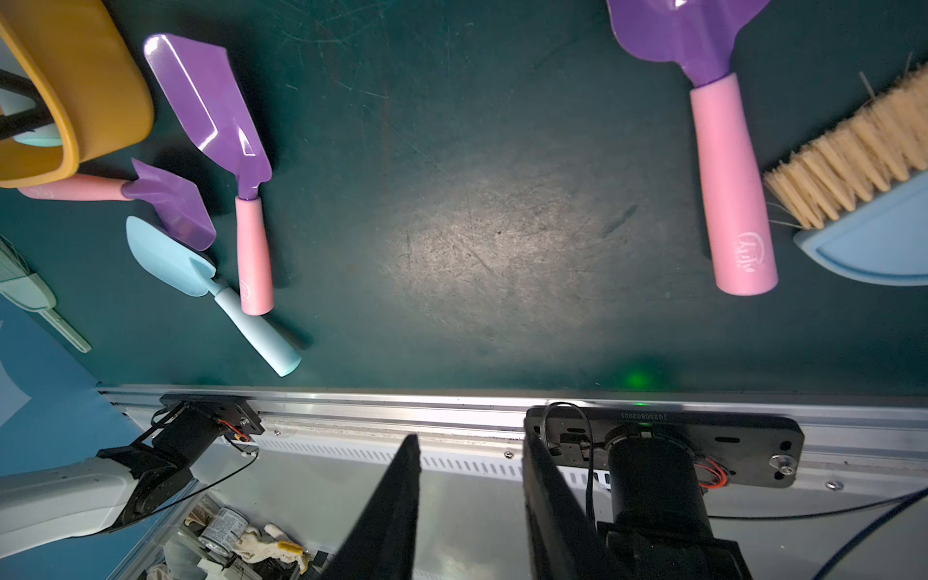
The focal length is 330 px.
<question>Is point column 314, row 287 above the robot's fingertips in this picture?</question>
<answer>Yes.</answer>
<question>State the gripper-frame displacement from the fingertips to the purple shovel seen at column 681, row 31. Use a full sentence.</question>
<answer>In gripper coordinates, the offset from the fingertips to the purple shovel seen at column 681, row 31 is 9.4 centimeters to the right, 11.3 centimeters up and 11.1 centimeters forward.</answer>
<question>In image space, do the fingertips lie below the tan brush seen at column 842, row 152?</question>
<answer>Yes.</answer>
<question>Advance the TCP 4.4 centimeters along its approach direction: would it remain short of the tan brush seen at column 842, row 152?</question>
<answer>Yes</answer>
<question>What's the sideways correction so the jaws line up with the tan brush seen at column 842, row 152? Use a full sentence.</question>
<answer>Lining my fingers up with the tan brush seen at column 842, row 152 takes a sideways move of 17.4 centimeters to the right.</answer>
